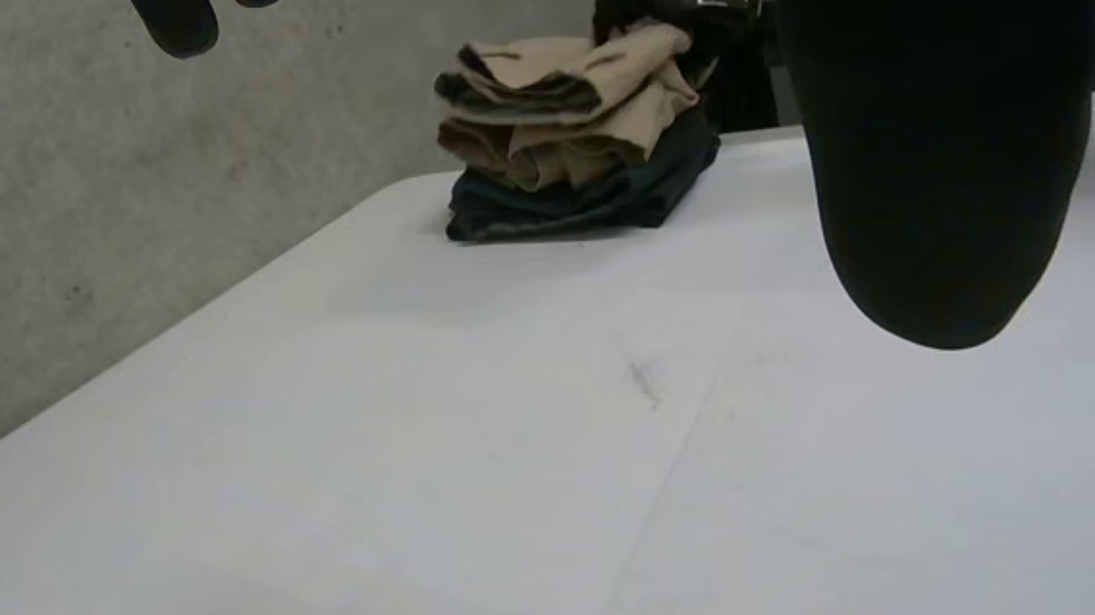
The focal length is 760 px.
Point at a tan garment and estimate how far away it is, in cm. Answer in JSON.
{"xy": [540, 81], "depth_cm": 59.0}
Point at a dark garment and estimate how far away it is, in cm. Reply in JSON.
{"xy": [642, 193], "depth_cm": 57.6}
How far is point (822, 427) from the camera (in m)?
0.335
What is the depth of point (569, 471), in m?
0.357
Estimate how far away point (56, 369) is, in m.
0.649
